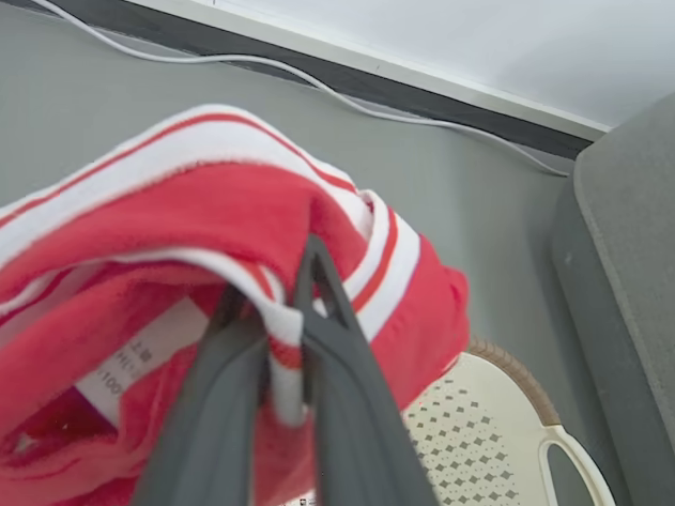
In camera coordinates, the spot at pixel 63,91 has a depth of 0.416 metres.
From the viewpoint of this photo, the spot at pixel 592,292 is 0.520 metres away.
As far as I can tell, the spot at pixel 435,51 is 0.566 metres from the camera.
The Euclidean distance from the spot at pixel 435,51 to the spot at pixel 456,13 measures 0.049 metres.
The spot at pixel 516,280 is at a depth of 0.587 metres.
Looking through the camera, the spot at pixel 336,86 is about 0.574 metres away.
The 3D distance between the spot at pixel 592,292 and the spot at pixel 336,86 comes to 0.326 metres.
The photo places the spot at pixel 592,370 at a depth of 0.536 metres.
